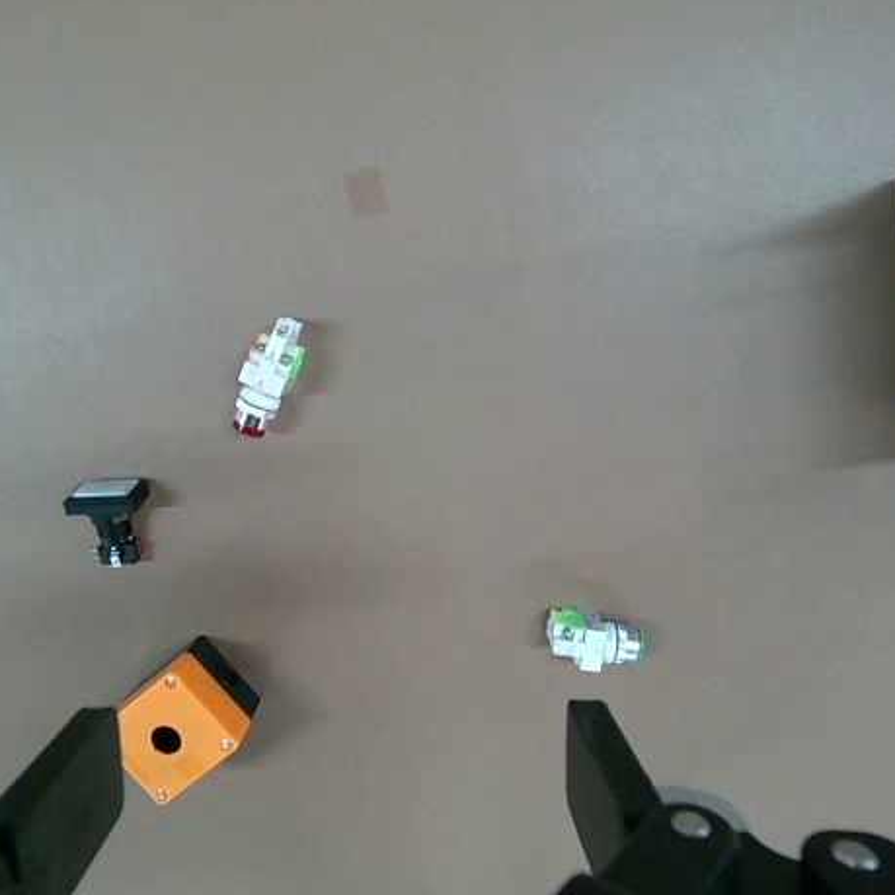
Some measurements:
If the white-green part without red cap at x=595, y=638 slides left in the image, does the sideways gap between it and the small black button at x=112, y=513 get smaller? Format: JSON

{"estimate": "yes"}

Which side edge of the image does the white-green part without red cap at x=595, y=638 fail to be nearer to than the small black button at x=112, y=513, left or right? Format: JSON

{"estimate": "left"}

If this photo were flipped top-to-bottom, on which side of centre would the orange box at x=184, y=724 be: right or left? Format: JSON

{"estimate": "left"}

If only the right half of the picture were kept, would the part of the orange box at x=184, y=724 be cropped out? Format: JSON

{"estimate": "yes"}

